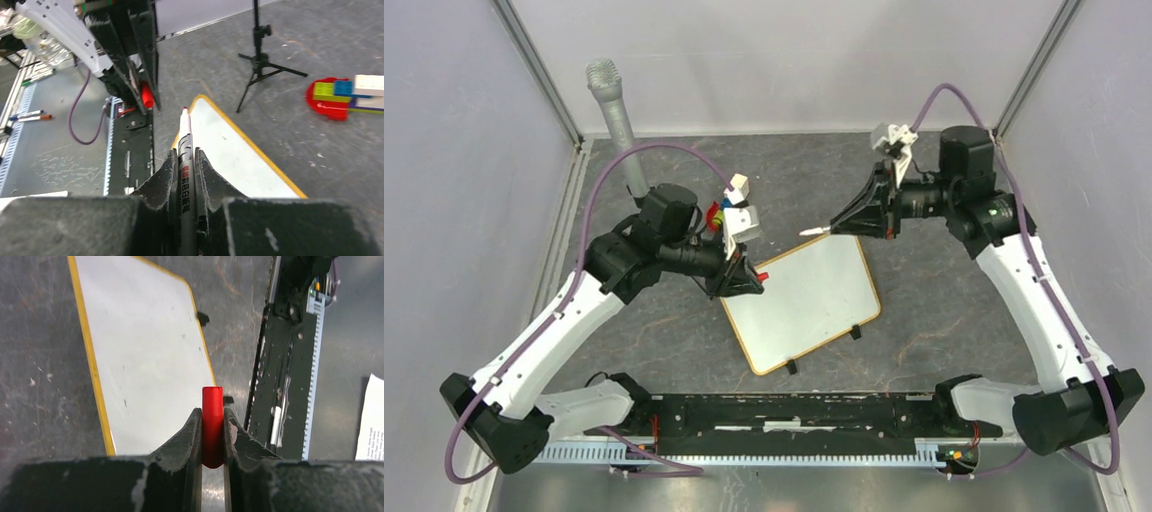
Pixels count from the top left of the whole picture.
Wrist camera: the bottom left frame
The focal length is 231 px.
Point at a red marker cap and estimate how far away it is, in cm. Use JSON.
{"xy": [212, 411], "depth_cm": 11.7}
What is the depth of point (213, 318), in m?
0.443
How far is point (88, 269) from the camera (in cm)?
24.8
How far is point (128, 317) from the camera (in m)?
0.273
